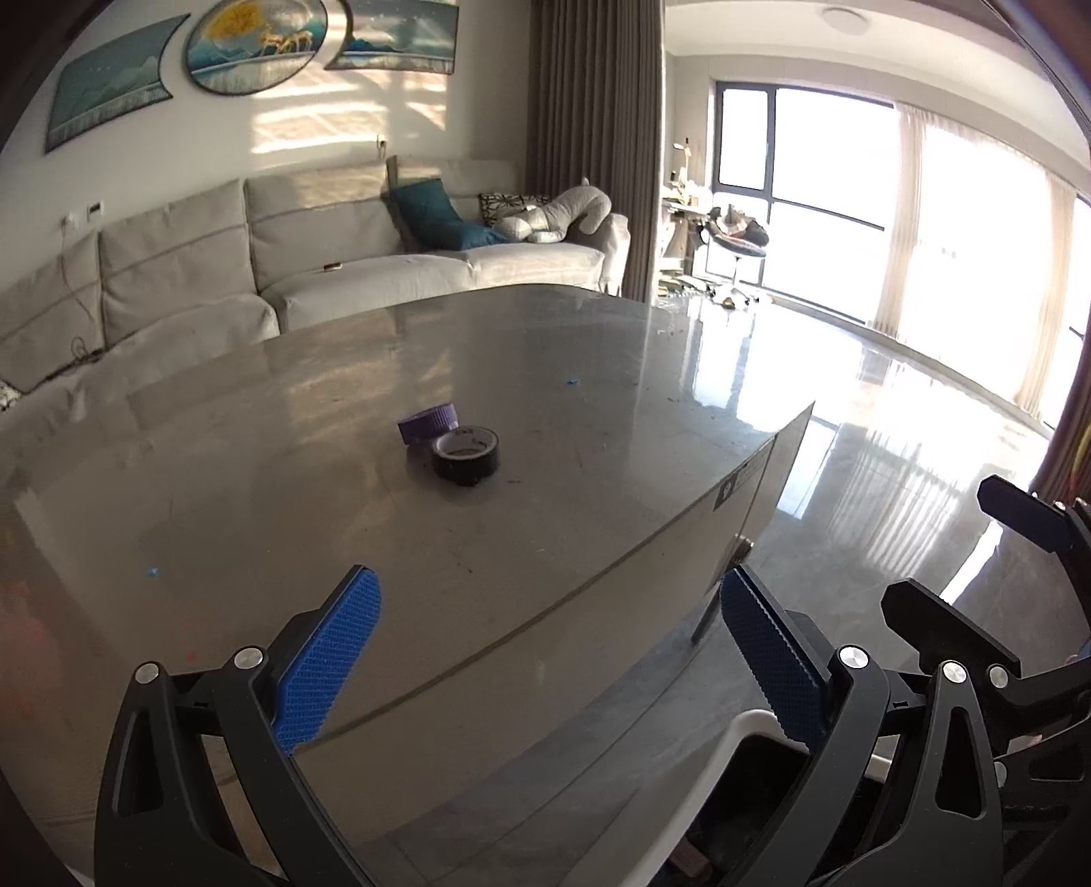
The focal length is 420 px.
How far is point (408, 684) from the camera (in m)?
0.16
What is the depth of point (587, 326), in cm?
62.2
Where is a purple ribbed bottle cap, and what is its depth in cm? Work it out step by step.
Location: (429, 423)
Endpoints: (401, 434), (456, 415)
Span in the image = sqrt((456 - 401)^2 + (434 - 415)^2) = 58 px
True span ≈ 4.5 cm
Depth = focal length * true span / span in the image = 420 * 4.5 / 58 = 32.6 cm
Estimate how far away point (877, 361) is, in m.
2.21
